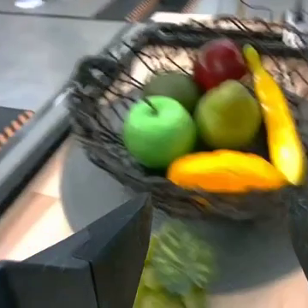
Q: Compute the lateral displacement of the pear located at (x=228, y=113) from the center of the fingertips. Answer in mm. Format: JSON Count right as positive.
A: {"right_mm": 25}
Q: For alignment with the green apple located at (x=161, y=128), what lateral step should the arm take, in mm? Format: JSON Count right as positive.
A: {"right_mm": -45}
Q: how far is the banana located at (x=274, y=120) off the gripper centerline, left or right, in mm? Format: JSON Count right as positive.
A: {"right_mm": 82}
Q: How deep is the green apple located at (x=161, y=128) relative to the fingertips, in the gripper's pointing direction, in mm? Format: JSON
A: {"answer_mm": 176}
Q: am I lined up on the red apple located at (x=220, y=62) to within 27 mm
Format: JSON
A: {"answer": false}
